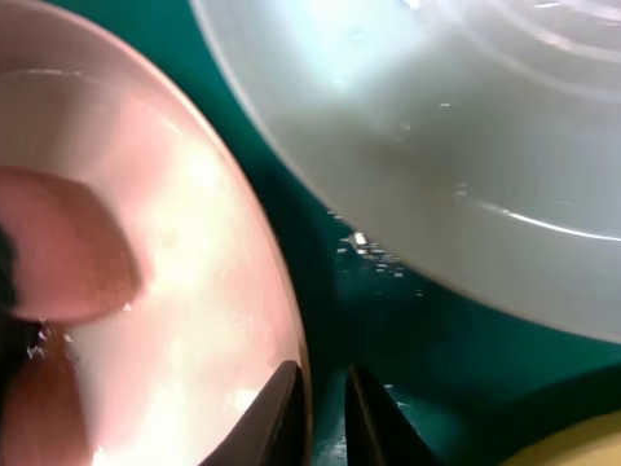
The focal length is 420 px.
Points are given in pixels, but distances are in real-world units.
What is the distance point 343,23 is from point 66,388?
12.9cm

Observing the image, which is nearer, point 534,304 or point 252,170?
point 534,304

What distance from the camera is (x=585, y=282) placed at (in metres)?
0.081

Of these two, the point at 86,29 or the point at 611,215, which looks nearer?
the point at 611,215

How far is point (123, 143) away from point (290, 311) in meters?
0.065

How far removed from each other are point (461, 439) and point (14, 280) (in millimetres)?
120

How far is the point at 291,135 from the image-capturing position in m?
0.091

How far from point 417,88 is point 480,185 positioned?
0.99 inches

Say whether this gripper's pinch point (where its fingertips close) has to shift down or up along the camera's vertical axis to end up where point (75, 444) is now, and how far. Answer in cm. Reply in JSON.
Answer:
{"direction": "down", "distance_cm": 2.9}

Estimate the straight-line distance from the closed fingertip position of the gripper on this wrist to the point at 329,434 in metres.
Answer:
0.024

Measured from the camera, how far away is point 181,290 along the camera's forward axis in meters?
0.115

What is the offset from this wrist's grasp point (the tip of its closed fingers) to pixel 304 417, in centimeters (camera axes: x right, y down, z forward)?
(-0.4, 0.4, -0.6)

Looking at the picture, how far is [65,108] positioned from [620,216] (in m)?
0.140

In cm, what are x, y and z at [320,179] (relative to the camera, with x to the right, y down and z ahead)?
(0.2, -1.1, 9.0)

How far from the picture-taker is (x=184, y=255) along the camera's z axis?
11.3 centimetres

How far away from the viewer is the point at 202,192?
109mm

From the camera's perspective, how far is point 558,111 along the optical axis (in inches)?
3.28

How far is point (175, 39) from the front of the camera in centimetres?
11.0

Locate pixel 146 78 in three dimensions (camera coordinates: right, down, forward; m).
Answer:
(-0.042, -0.040, 0.109)

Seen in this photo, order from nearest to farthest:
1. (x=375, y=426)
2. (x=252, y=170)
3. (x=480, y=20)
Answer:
(x=375, y=426)
(x=480, y=20)
(x=252, y=170)

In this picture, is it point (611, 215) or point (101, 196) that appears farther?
point (101, 196)

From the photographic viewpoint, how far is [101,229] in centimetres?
11.8

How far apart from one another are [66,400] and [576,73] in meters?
0.159

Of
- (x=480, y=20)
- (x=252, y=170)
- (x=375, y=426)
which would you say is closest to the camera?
(x=375, y=426)

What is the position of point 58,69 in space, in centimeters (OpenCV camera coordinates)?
(-7.0, -4.6, 11.8)

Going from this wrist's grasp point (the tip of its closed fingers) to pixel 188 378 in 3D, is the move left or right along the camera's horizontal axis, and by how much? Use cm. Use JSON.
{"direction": "left", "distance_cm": 3.6}

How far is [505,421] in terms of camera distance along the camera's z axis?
3.84 inches
